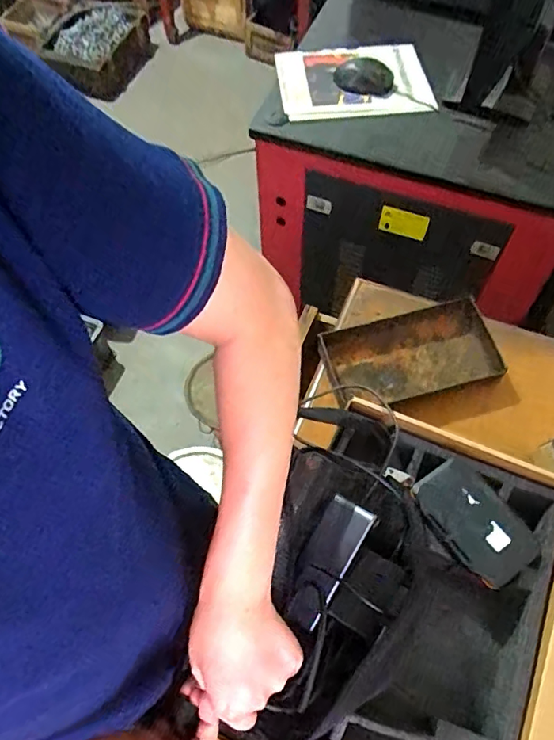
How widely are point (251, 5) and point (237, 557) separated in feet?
8.186

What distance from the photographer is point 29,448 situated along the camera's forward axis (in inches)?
10.11

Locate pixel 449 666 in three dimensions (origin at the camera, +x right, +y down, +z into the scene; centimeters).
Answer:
(17.3, 29.6, 47.5)

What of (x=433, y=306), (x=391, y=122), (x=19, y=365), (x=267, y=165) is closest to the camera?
(x=19, y=365)

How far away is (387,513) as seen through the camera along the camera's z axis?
50.8 cm

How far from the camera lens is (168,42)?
2533 millimetres

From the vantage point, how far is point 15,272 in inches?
9.32

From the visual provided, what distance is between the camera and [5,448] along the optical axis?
24.4 cm

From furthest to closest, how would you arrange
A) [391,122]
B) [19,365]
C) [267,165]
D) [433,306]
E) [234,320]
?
[267,165], [391,122], [433,306], [234,320], [19,365]

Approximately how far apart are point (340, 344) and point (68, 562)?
1.630 ft

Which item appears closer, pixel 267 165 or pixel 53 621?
pixel 53 621

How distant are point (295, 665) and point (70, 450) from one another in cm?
23.2

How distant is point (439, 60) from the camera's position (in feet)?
4.072

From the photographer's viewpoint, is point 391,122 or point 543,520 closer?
point 543,520

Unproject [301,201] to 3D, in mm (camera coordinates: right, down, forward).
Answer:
(50, -325, 1081)

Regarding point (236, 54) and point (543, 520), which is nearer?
point (543, 520)

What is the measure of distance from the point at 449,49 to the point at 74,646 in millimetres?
1344

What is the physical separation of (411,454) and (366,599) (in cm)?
17.2

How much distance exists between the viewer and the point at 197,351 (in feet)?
4.856

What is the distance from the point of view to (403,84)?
1020 millimetres

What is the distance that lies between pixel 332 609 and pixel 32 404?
0.328m

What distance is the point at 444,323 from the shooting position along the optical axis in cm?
70.6

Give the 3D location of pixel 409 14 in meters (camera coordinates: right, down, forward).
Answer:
(0.286, -0.743, 1.207)
